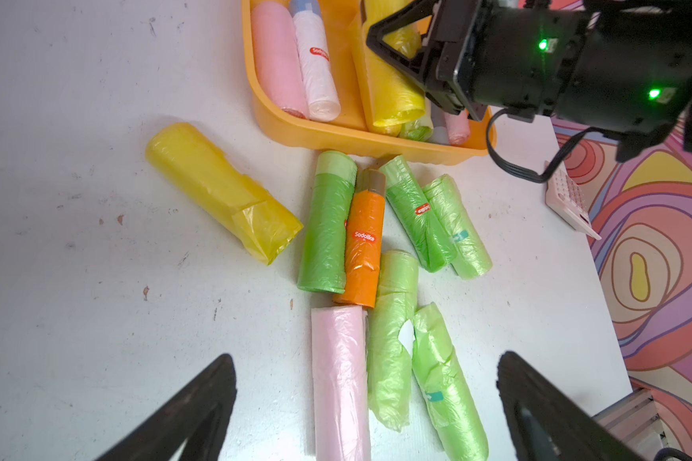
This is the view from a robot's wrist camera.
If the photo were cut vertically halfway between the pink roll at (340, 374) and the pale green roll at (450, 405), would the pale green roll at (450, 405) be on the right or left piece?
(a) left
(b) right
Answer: b
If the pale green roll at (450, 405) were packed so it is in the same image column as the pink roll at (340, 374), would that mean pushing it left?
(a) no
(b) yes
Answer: b
